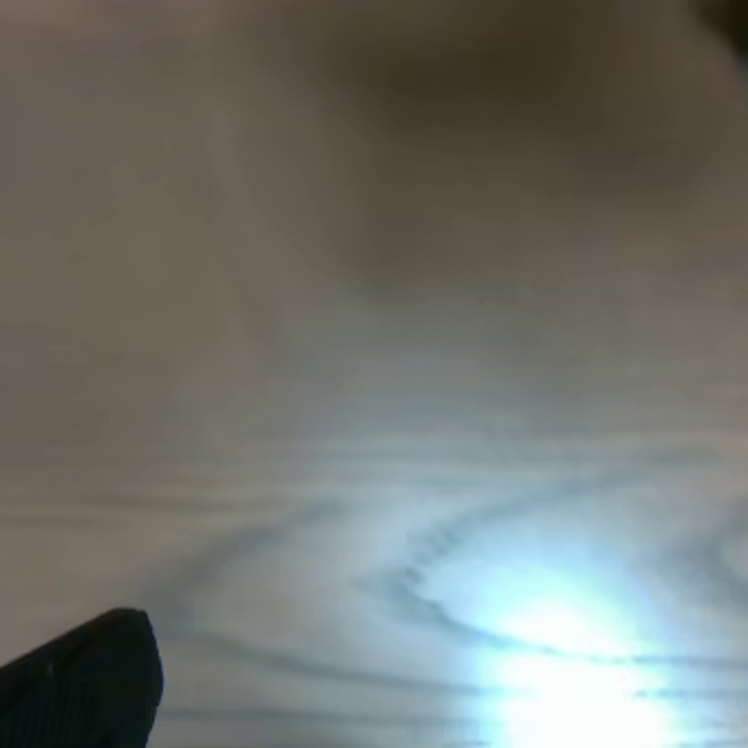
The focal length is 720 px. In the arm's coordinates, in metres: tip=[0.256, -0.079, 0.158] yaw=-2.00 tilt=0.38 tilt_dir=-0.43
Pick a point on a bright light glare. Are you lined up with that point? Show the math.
Bright light glare: at (592, 731)
Where the gripper would land: (477, 458)
Offset right in the picture ~ 0.044 m
Offset up in the picture ~ -0.104 m
Picture right, in the arm's axes = (cos(yaw), sin(yaw)) = (cos(-2.00), sin(-2.00)) = (-0.416, -0.909)
Picture up, in the arm's axes = (-sin(yaw), cos(yaw)) = (0.909, -0.416)
Move = offset right * picture right + offset up * picture up = 0.044 * (-0.416, -0.909) + (-0.104) * (0.909, -0.416) = (-0.113, 0.003) m
Target = tip + move = (0.256, -0.079) + (-0.113, 0.003) = (0.143, -0.076) m
Length of the move = sqrt((-0.113)**2 + 0.003**2) = 0.113 m
Lined up (within 0.02 m)? 0.113 >= 0.02, so no
